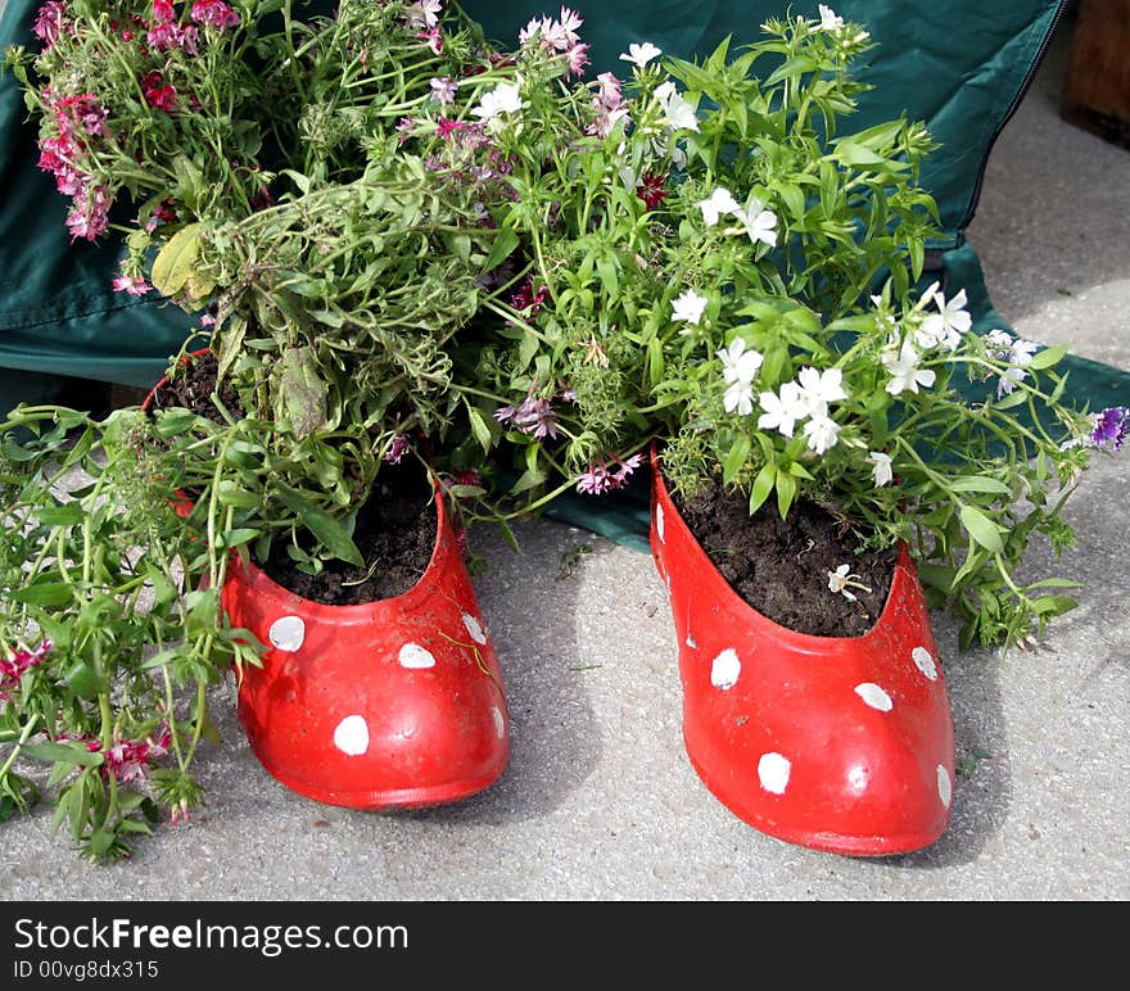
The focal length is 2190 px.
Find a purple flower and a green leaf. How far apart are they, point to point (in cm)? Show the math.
Purple flower: pixel (608, 475), depth ≈ 92.0 cm
Green leaf: pixel (321, 525), depth ≈ 85.6 cm
Difference in the image plane ≈ 11.5 cm
Depth difference = 92.0 − 85.6 = 6.4 cm
Total distance = √(difference in the image plane² + depth difference²) = √(11.5² + 6.4²) = 13.2 cm
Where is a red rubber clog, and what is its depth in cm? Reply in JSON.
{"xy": [809, 707], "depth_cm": 82.3}
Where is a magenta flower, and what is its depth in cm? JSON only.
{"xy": [131, 755], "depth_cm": 81.6}
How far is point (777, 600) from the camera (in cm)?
86.3
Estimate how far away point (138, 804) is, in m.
0.824
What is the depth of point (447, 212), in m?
0.871
